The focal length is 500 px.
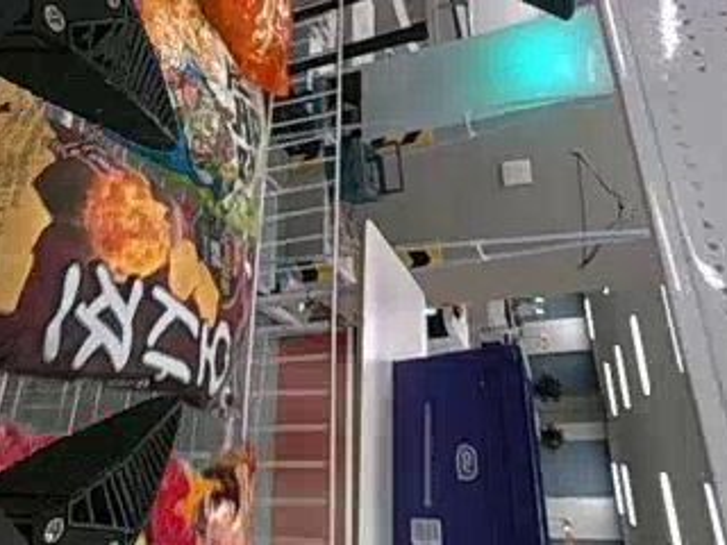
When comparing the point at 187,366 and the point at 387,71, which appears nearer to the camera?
the point at 187,366

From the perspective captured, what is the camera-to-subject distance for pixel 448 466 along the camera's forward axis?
1.116 metres

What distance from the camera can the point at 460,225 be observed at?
2.244 meters

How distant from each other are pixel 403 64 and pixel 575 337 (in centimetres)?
870.2

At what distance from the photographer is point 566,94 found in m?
2.222

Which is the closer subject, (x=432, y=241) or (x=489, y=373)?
(x=489, y=373)

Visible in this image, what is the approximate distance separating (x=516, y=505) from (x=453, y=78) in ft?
6.841

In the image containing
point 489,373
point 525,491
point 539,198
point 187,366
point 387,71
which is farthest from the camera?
point 387,71

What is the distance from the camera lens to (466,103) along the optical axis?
241.5 cm

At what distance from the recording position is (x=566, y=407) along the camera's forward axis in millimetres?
11416

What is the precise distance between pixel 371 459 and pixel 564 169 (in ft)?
5.326

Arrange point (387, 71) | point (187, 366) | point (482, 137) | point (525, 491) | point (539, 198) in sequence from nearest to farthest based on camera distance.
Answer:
point (187, 366) < point (525, 491) < point (539, 198) < point (482, 137) < point (387, 71)

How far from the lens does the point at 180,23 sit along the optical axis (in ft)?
1.207

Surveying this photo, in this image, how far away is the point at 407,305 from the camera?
1.482m

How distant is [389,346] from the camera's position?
1288mm

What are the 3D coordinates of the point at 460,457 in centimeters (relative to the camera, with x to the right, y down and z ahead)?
(22.0, 42.0, 111.1)

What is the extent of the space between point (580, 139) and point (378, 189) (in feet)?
3.076

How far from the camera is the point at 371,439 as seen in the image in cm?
109.4

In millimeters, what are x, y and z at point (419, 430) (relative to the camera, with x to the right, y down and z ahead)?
(134, 379, 1179)

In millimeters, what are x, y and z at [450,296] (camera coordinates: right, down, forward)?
(470, 128, 2636)

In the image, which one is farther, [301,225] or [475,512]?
[301,225]

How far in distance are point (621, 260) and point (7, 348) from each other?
7.648ft

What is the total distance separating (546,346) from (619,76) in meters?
10.499
